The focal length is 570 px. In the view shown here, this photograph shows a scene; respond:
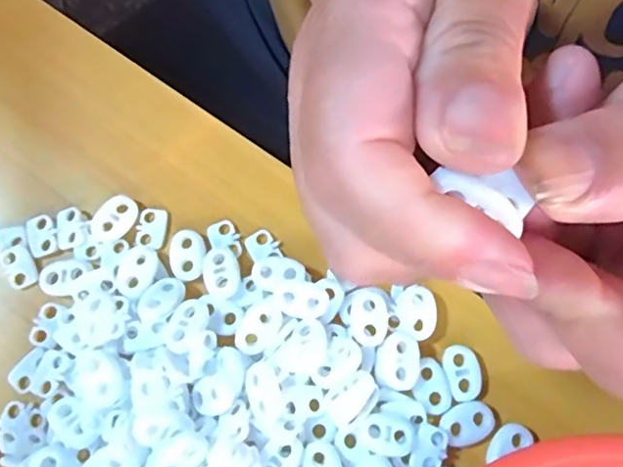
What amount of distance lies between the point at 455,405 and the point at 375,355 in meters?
0.04

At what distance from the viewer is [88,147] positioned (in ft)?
0.88

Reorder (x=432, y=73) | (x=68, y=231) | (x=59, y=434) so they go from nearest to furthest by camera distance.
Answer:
1. (x=432, y=73)
2. (x=59, y=434)
3. (x=68, y=231)

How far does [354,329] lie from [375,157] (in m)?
0.15

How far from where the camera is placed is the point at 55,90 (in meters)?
0.28

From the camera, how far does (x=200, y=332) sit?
23.1cm

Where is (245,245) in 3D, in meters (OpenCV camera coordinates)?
(-0.029, 0.005, 0.253)

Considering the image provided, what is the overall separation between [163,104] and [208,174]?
0.139 feet

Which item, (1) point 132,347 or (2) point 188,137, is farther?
(2) point 188,137

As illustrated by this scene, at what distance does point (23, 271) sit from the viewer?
250mm

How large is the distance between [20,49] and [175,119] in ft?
0.29

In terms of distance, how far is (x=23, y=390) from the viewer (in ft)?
0.79

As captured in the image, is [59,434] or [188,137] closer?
[59,434]

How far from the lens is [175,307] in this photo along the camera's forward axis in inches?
9.32

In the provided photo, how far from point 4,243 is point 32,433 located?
0.269 ft

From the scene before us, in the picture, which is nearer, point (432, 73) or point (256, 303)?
point (432, 73)

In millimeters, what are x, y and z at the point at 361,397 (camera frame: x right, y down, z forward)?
(20, 64, 224)

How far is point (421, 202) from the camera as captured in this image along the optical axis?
9.9 centimetres

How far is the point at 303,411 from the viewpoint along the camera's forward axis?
22.7 cm

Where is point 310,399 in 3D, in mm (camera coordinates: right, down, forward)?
(0, 66, 229)

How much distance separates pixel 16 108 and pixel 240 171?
11.6 cm

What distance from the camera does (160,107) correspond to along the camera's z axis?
27.0 centimetres

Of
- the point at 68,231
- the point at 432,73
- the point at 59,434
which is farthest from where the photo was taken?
the point at 68,231
